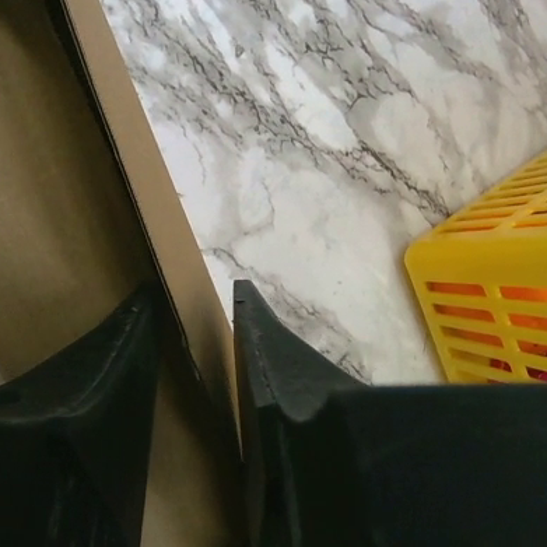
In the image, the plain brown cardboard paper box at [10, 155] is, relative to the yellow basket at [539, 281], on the left.
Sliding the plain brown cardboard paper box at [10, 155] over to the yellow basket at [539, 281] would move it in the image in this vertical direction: down.
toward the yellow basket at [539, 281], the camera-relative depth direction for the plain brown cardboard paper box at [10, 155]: farther
